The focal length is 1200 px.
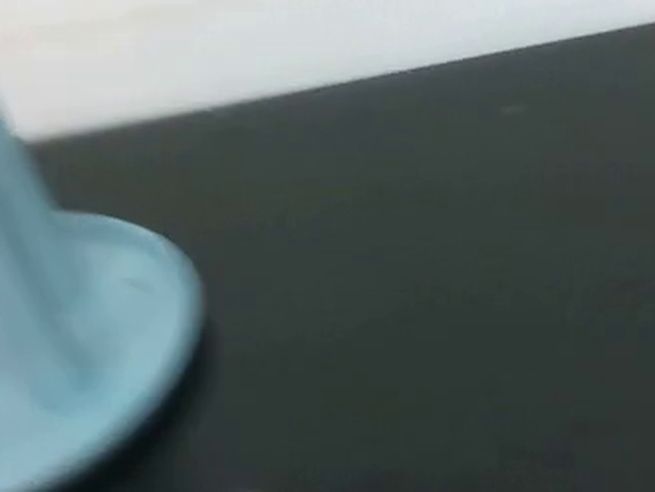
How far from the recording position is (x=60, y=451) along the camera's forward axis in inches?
17.91

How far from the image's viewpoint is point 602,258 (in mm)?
496

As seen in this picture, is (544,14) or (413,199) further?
(544,14)

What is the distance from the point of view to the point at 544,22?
2.202 ft

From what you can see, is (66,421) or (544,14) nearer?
(66,421)

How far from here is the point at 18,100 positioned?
696 millimetres

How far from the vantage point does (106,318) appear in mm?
517

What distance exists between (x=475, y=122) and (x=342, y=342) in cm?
16.7

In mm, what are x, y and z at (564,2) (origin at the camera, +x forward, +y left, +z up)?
(665, -128, 131)

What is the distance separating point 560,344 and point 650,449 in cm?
6.2

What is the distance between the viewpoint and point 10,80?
0.688m

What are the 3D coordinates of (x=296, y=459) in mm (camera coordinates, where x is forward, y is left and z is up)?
(436, 11, -79)

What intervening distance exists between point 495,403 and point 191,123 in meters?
0.282

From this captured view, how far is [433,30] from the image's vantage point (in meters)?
0.673

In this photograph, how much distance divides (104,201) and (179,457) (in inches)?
7.80

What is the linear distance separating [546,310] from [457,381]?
51 mm

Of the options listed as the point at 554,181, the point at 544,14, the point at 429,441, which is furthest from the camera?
the point at 544,14

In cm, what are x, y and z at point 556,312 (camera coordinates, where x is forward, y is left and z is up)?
(47.4, -9.0, -2.6)

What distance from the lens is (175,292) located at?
52.0 centimetres

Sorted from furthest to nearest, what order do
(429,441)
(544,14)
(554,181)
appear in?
1. (544,14)
2. (554,181)
3. (429,441)

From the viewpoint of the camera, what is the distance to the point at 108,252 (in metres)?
0.554

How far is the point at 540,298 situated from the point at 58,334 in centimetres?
19.2
